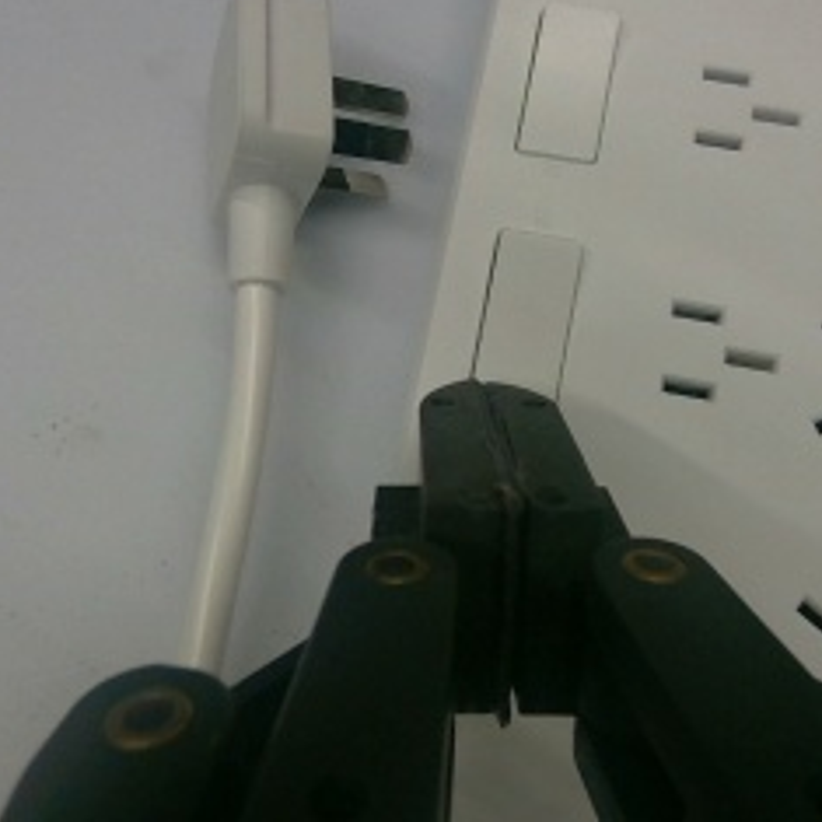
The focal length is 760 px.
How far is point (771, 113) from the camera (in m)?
0.128
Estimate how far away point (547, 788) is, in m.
0.089
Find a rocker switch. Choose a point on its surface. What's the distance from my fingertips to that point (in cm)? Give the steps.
Where the fingertips would meet: at (475, 445), depth ~ 11.2 cm
Rocker switch: at (526, 309), depth ~ 12.1 cm
Ahead = object depth - fingertip depth = 12.1 - 11.2 = 0.9 cm
Right of the fingertips ~ 0.9 cm
Down from the fingertips ~ -2.1 cm
Straight-line distance = sqrt(ahead**2 + right**2 + down**2) = sqrt(0.9**2 + 0.9**2 + (-2.1)**2) = 2.5 cm
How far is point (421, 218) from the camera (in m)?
0.153
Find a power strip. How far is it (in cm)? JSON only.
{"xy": [795, 246], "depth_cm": 12.1}
